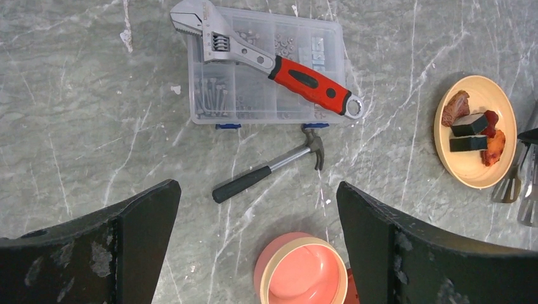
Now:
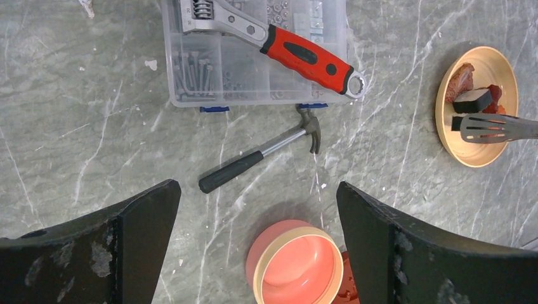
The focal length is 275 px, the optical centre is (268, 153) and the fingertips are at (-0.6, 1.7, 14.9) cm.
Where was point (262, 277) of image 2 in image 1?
[268, 286]
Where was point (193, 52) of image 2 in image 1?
[212, 79]
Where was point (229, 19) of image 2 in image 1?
[242, 51]
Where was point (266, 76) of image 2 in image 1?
[274, 99]
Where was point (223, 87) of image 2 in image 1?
[236, 108]
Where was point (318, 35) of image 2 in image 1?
[320, 65]
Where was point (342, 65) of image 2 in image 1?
[340, 89]
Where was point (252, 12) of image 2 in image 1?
[262, 46]
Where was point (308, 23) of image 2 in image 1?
[310, 55]
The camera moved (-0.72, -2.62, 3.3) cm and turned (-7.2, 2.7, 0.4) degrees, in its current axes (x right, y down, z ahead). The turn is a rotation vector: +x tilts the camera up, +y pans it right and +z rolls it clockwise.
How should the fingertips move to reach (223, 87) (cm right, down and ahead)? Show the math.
Same point in image 1: (236, 108)
Lens distortion: small
With the camera's turn undone = (236, 108) rotated by (7.2, -2.7, -0.4) degrees = (221, 71)
Shift in y = 71 - 87 = -16 px
Pixels from centre = 71 - 153 = -82 px
Depth = (focal length × move down - pixels from centre × move ahead) / shift = (275 × (-2.62) - (-82) × 3.3) / (-16) = (-720.5 - (-270.6)) / (-16) = -449.9 / (-16) = 28.1 cm
Right of the camera = (x - centre x) × depth / focal length = (223 - 268) × 28.1 / 275 = -4.6 cm
Down from the camera = (y - centre y) × depth / focal length = (87 - 153) × 28.1 / 275 = -6.7 cm
From the fingertips = (right, down, depth) - fingertips = (-4.6, -6.7, 28.1) - (-0.6, 1.7, 14.9) = (-4.0, -8.4, 13.2) cm
If I closed now, would that point be between the fingertips? no
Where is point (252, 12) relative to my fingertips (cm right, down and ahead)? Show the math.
Same point in image 1: (262, 46)
Lens distortion: small
With the camera's turn undone = (262, 46) rotated by (7.2, -2.7, -0.4) degrees = (247, 4)
Shift in y = 4 - 12 = -8 px, too small to triangulate
Depth ≈ 27.7 cm
Right of the camera ≈ -1.6 cm
Down from the camera ≈ -14.4 cm
From the fingertips = (right, down, depth) - fingertips = (-1.6, -14.4, 27.7) - (-0.6, 1.7, 14.9) = (-1.0, -16.1, 12.8) cm
If I closed now, would that point be between the fingertips? no
